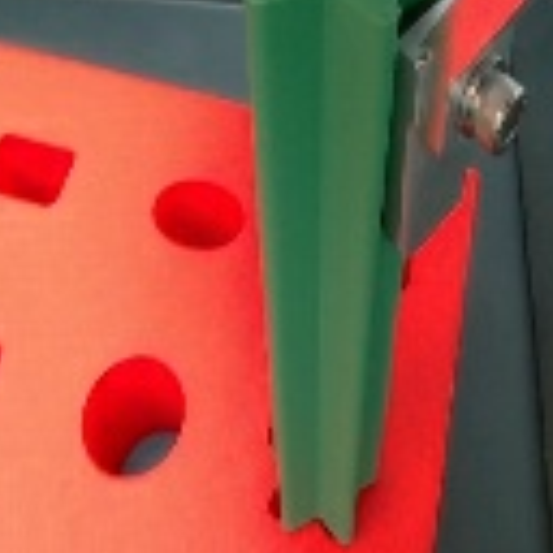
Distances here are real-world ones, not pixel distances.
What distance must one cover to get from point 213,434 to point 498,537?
122mm

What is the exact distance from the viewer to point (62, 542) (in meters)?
0.22

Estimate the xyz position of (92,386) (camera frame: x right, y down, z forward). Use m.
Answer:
(-0.065, 0.030, 0.247)

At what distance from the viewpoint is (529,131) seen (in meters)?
0.34

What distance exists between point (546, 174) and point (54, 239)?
0.23m

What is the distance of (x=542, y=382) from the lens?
0.29 m

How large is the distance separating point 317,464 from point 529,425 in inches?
5.25

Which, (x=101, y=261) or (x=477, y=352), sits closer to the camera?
(x=101, y=261)

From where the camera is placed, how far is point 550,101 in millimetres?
338

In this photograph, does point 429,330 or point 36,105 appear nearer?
point 429,330

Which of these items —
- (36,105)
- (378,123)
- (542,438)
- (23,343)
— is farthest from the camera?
(36,105)

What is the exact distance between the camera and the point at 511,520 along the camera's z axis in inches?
10.57

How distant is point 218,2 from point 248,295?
0.19 metres

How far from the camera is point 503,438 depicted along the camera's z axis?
28.3 cm

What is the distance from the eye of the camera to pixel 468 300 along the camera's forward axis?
31.3 cm

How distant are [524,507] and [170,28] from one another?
27.3cm

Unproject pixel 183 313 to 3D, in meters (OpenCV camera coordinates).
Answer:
(-0.034, 0.010, 0.258)

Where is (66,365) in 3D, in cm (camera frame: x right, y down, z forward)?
(-7.5, 2.4, 25.1)

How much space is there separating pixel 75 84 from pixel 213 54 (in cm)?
9.8

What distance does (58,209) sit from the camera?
0.28 meters

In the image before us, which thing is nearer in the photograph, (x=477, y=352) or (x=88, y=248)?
(x=88, y=248)

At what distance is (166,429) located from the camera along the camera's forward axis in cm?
28.5

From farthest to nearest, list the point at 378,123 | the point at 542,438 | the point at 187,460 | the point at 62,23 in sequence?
the point at 62,23, the point at 542,438, the point at 187,460, the point at 378,123
